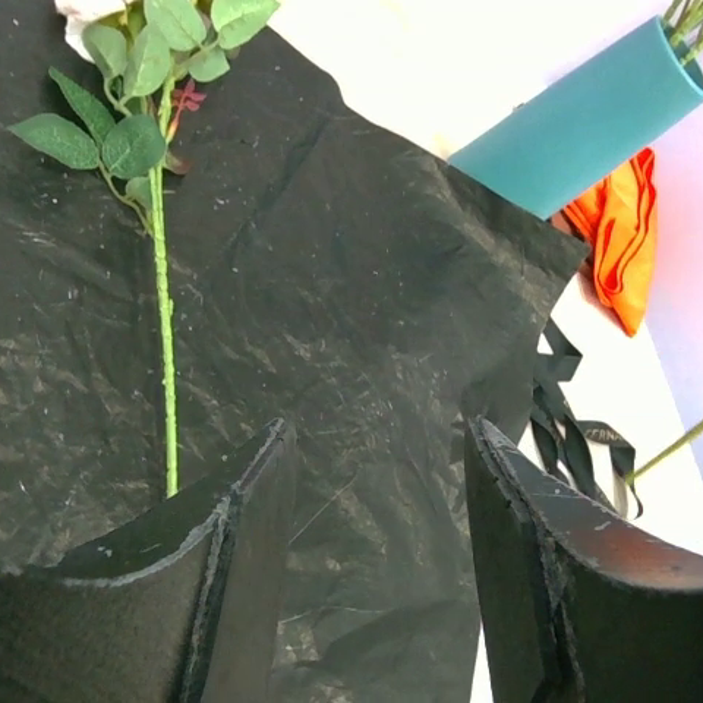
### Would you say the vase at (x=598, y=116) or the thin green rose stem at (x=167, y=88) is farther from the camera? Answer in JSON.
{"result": "vase"}

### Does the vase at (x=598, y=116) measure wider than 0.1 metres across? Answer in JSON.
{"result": false}

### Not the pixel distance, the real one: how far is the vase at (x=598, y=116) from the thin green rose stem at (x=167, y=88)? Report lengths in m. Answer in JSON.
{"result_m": 0.307}

